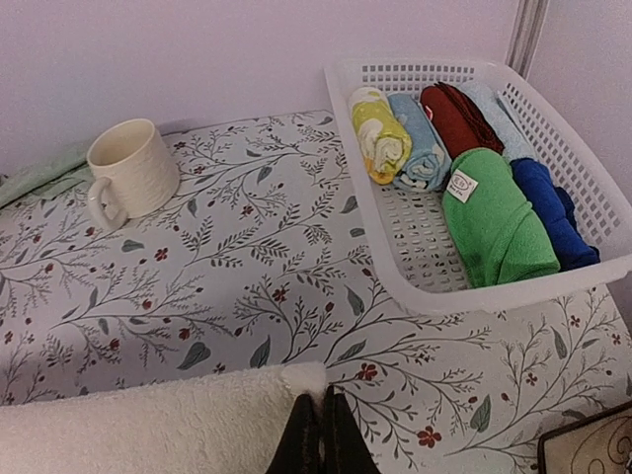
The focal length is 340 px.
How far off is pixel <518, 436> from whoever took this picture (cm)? About 21.2 cm.
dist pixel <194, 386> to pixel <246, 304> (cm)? About 18.4 cm.
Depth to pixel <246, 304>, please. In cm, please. About 30.2 cm.
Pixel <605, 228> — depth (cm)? About 24.6 cm.
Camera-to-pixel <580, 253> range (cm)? About 23.2 cm.
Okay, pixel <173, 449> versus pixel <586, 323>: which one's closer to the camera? Pixel <173, 449>.
